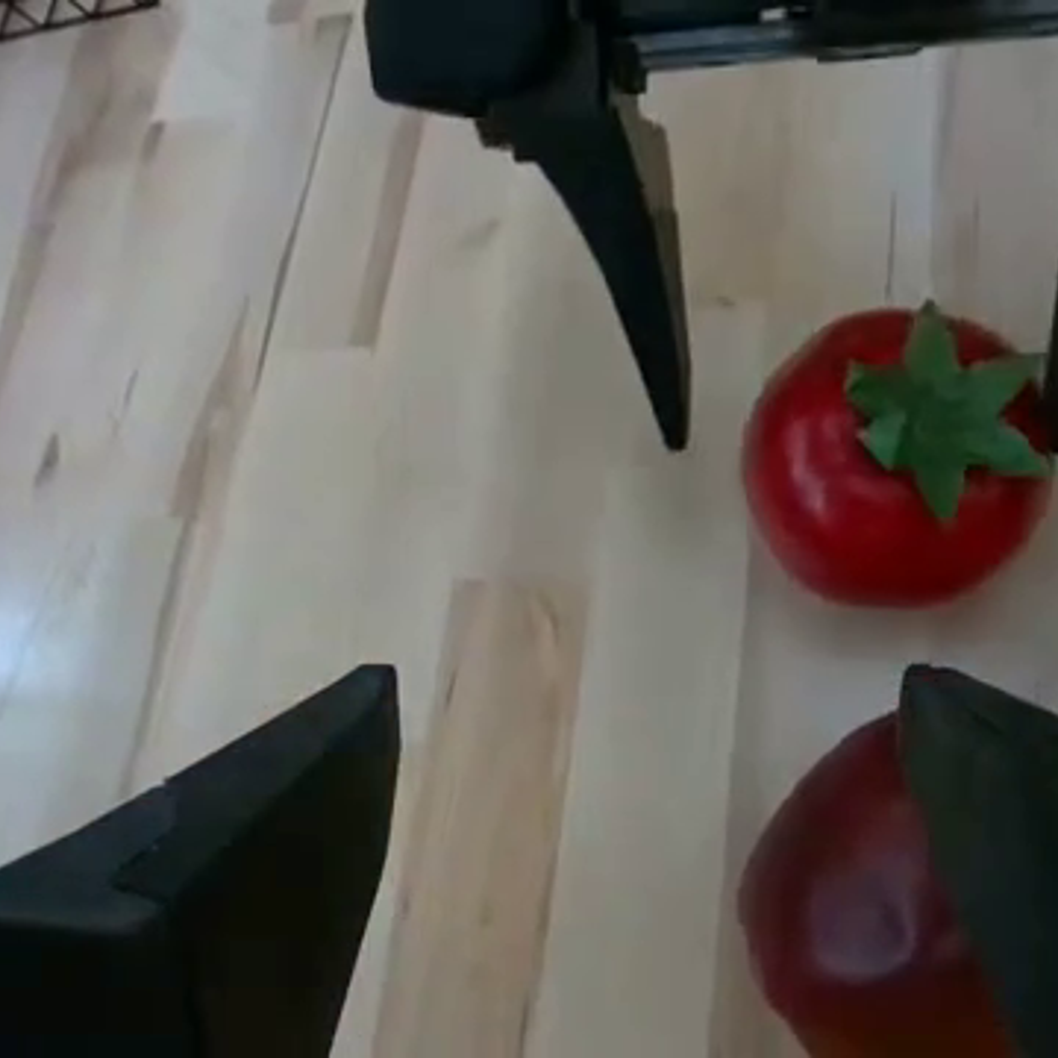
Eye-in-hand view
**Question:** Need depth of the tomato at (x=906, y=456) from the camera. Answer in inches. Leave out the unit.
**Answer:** 7.7

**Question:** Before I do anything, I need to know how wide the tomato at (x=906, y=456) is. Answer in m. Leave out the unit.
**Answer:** 0.063

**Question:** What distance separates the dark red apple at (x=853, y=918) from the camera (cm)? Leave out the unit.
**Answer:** 17.6

